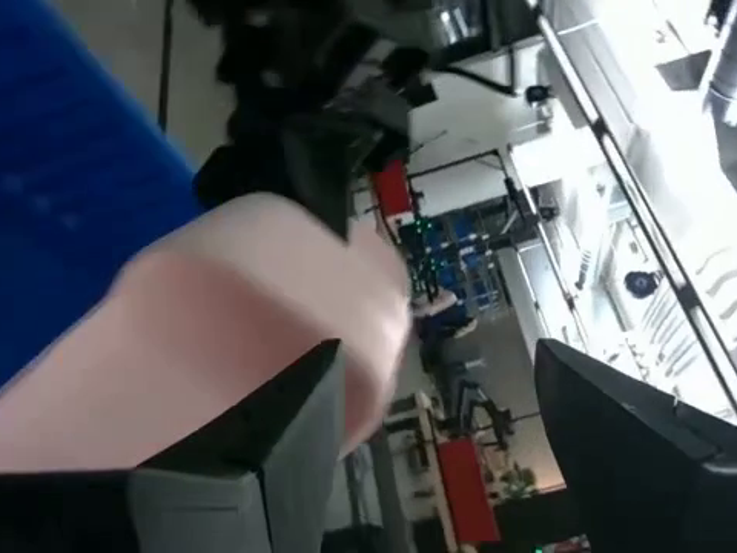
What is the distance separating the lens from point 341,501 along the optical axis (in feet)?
10.23

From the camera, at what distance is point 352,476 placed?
312.2cm

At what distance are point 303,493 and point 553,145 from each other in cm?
571.4

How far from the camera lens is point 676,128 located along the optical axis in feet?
8.73

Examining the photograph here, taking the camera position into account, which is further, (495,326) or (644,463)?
(495,326)

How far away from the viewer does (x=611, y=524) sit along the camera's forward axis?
75 millimetres

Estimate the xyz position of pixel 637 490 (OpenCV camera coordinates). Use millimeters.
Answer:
(38, 30, 68)

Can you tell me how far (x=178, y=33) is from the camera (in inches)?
123.12

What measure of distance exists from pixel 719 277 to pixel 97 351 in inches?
126.99

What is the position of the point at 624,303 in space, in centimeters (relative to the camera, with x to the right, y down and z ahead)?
(273.2, 28.6, 514.3)

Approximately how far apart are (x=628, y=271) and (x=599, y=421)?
5.61m

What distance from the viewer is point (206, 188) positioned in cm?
31.4

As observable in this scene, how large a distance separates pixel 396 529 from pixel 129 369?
9.471ft

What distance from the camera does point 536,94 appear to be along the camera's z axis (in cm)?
525.7

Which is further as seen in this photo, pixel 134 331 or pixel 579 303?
pixel 579 303

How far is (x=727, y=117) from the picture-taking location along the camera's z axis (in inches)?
88.15

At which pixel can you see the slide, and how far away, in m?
(223, 292), 0.176 m

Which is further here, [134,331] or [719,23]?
[719,23]
